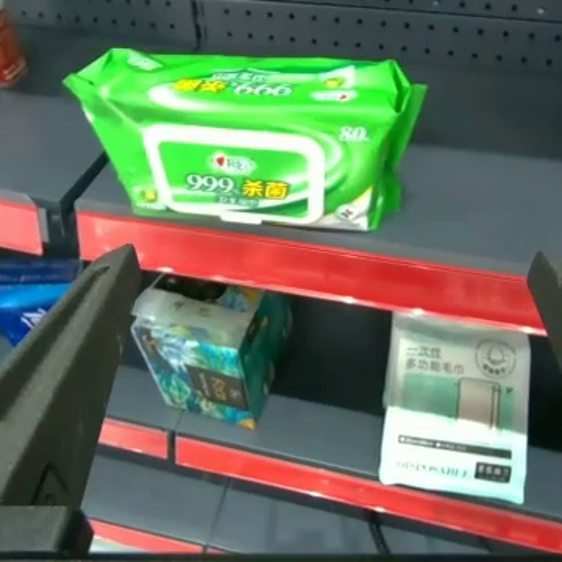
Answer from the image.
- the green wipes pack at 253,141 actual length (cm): 19.7
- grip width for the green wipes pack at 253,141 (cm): 10.4
